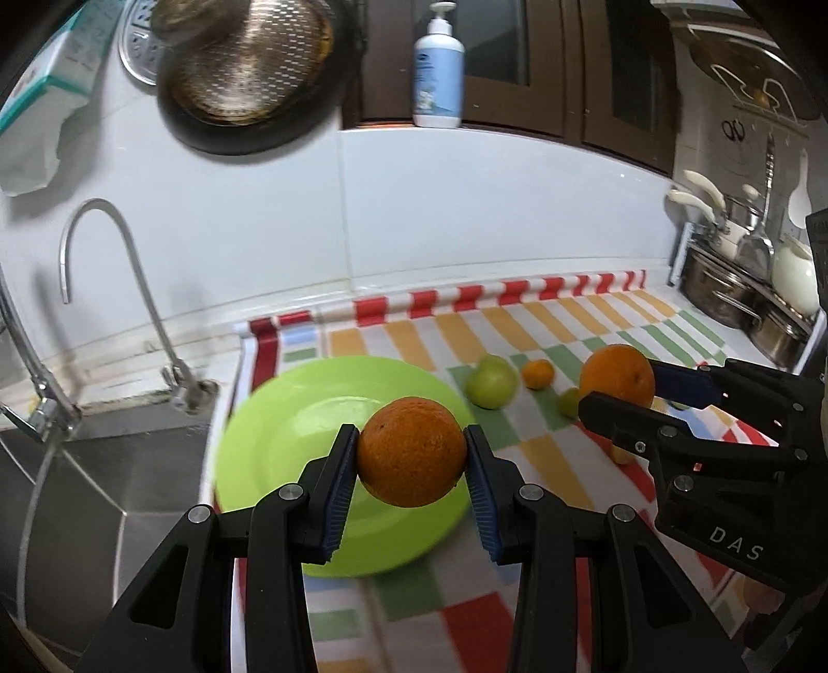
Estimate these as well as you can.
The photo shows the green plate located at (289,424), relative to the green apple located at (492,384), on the left.
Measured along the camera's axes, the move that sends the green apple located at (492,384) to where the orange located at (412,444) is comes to 3 inches to the left, 0 inches down and 7 inches back.
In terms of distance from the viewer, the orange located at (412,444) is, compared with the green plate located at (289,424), closer.
